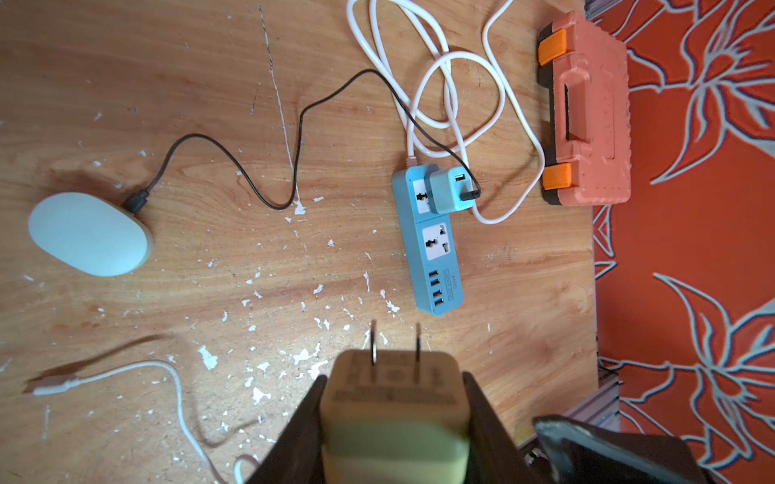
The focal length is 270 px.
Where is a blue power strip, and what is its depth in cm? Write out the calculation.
Pixel: (436, 251)
Edges: (414, 166), (443, 314)
Apparent span = √((443 - 414)² + (314 - 166)²) = 151 px
True span ≈ 15.8 cm
Depth = focal length × true span / apparent span = 270 × 15.8 / 151 = 28.3 cm
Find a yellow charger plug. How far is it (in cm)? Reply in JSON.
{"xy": [394, 402], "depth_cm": 7.2}
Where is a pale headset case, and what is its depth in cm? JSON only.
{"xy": [89, 232], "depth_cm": 17.8}
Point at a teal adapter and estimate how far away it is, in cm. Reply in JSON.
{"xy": [449, 190], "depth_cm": 26.3}
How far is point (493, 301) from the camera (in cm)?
39.3
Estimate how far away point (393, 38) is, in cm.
31.5
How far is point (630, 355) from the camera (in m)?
0.555
